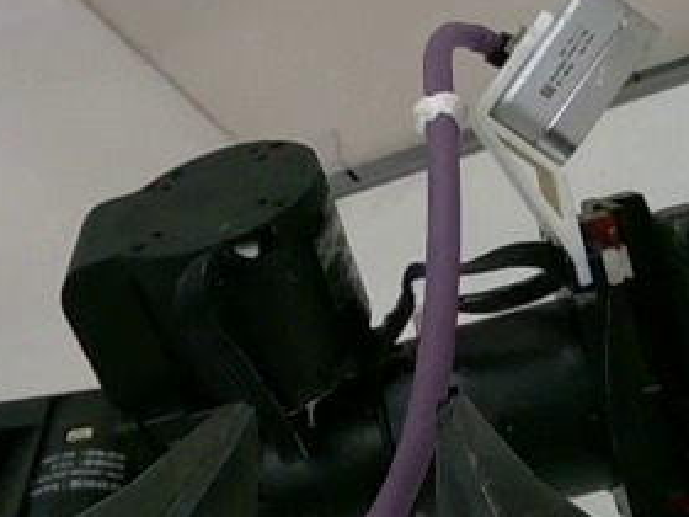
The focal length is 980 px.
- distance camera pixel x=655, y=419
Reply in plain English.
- In camera coordinates, pixel x=655, y=419 has a depth of 23.4 cm.
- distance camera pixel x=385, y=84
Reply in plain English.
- In camera coordinates, pixel x=385, y=84 has a depth of 91.4 cm.
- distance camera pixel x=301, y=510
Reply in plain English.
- In camera coordinates, pixel x=301, y=510 has a depth of 24.6 cm.
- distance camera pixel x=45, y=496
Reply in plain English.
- In camera coordinates, pixel x=45, y=496 has a depth of 25.8 cm.
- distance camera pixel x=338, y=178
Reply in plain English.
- In camera coordinates, pixel x=338, y=178 has a depth of 104.9 cm.
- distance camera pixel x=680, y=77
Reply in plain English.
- In camera coordinates, pixel x=680, y=77 has a depth of 72.9 cm.
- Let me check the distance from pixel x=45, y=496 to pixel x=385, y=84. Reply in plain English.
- In the real scene, pixel x=45, y=496 and pixel x=385, y=84 are separated by 70.3 cm, point to point.
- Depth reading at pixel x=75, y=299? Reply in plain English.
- Looking through the camera, pixel x=75, y=299 is about 23.4 cm away.
